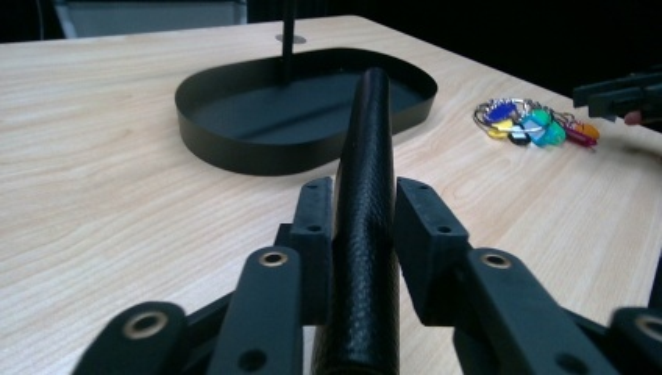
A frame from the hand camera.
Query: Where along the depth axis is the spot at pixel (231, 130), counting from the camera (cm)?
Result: 30.8 cm
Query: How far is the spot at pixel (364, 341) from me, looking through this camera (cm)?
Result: 7.5 cm
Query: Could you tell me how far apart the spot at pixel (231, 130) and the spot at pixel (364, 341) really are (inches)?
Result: 10.5 in
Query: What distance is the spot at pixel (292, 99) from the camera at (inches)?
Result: 14.7 in
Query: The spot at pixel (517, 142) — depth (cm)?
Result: 37.0 cm
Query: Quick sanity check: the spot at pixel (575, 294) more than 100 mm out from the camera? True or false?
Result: true
